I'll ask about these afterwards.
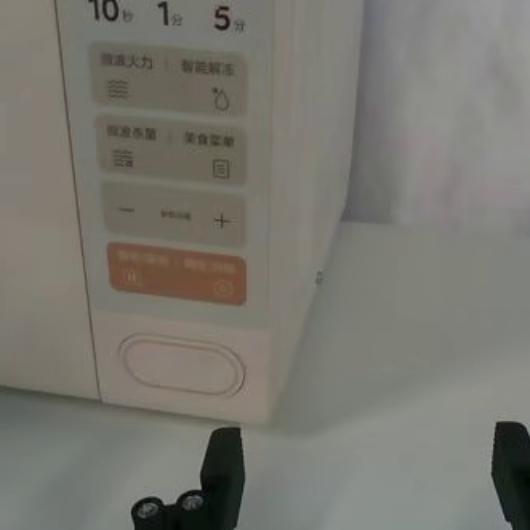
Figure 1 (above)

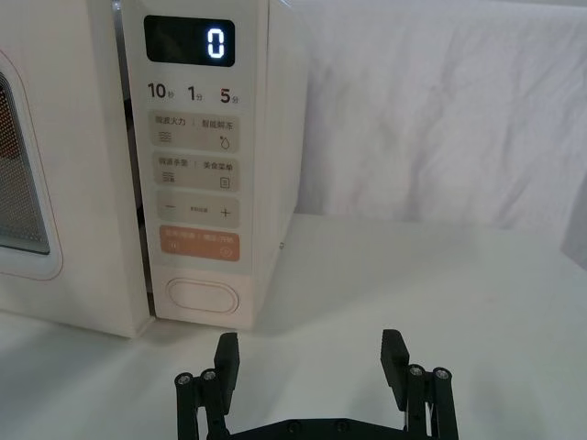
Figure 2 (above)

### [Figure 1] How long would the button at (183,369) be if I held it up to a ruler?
0.06 m.

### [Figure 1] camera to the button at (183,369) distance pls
0.28 m.

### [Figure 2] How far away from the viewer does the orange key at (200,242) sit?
0.26 m.

